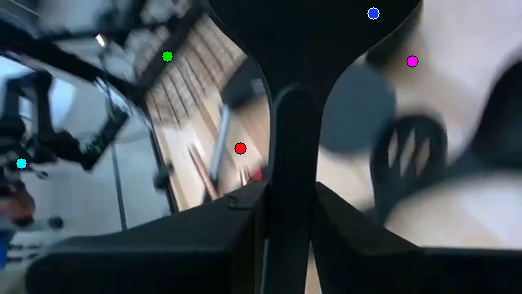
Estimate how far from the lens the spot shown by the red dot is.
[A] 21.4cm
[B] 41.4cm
B
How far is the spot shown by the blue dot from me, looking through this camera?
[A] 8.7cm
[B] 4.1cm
A
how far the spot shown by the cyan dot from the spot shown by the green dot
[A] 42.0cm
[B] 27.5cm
A
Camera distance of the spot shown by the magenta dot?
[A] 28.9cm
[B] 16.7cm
A
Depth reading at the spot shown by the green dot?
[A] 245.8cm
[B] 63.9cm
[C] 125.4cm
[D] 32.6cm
B
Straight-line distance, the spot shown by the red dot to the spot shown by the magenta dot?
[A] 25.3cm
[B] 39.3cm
A
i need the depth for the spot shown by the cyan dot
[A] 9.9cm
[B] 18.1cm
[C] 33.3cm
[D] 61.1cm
D
